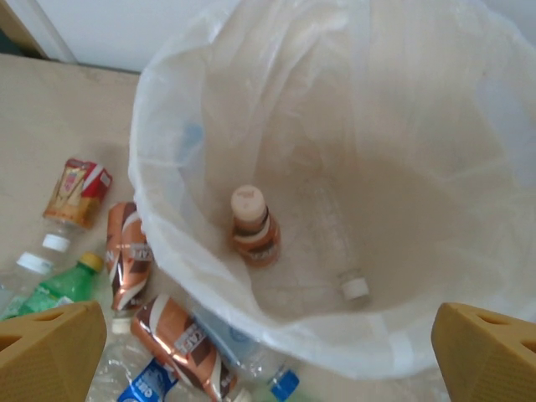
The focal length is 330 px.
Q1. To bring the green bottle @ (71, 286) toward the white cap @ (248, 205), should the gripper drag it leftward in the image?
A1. no

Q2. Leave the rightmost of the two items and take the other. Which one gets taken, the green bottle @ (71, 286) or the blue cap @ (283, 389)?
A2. the green bottle

